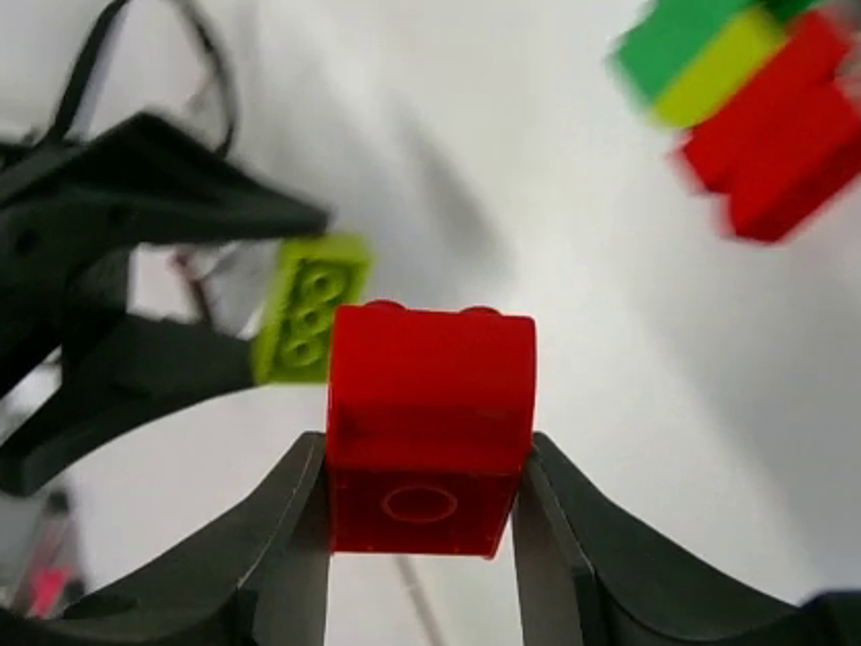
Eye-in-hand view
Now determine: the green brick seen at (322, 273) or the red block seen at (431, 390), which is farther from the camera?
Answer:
The green brick.
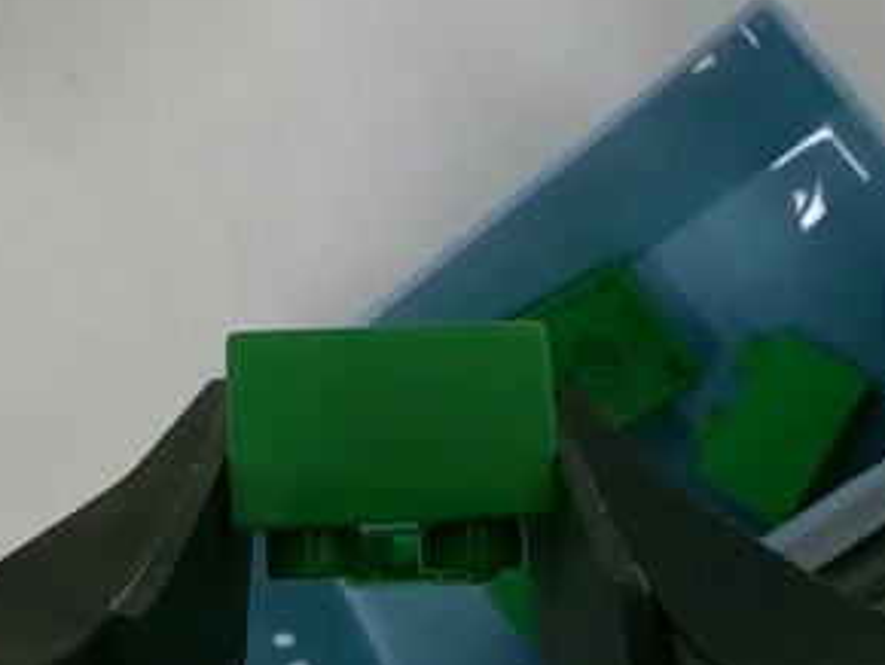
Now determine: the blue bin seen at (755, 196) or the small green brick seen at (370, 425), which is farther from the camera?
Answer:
The blue bin.
